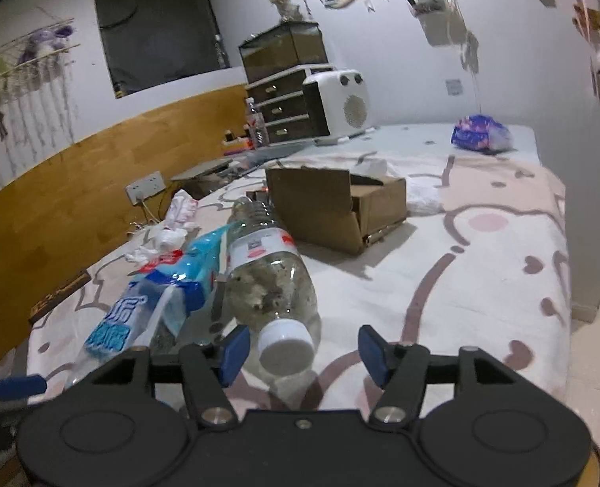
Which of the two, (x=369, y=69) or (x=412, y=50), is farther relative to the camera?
(x=369, y=69)

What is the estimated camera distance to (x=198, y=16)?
1189mm

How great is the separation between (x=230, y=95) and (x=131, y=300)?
4.682 feet

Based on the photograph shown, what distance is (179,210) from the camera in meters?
0.457

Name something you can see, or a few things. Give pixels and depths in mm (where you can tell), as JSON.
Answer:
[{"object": "purple packet", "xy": [479, 136], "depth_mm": 508}, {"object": "open cardboard box", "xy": [331, 209], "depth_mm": 300}, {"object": "bag", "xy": [161, 288], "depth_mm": 207}, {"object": "clear plastic bottle", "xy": [268, 284]}]

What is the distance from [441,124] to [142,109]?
3.936 ft

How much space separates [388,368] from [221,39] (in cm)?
178.1

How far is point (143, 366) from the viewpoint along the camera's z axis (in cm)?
7.4

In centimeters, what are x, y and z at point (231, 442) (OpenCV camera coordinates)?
(-1.3, 3.8, 4.6)

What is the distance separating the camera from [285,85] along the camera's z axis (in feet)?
3.371

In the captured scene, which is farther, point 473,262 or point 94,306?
point 94,306

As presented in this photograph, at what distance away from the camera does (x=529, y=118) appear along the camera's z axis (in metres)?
0.682

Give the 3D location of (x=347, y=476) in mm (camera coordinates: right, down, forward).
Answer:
(8, 39, 38)

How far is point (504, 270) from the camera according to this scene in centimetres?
21.2

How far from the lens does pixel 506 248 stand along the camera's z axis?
0.773 ft

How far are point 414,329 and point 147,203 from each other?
1.237 meters

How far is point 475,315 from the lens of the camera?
0.605 feet

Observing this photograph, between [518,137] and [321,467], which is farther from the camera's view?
[518,137]
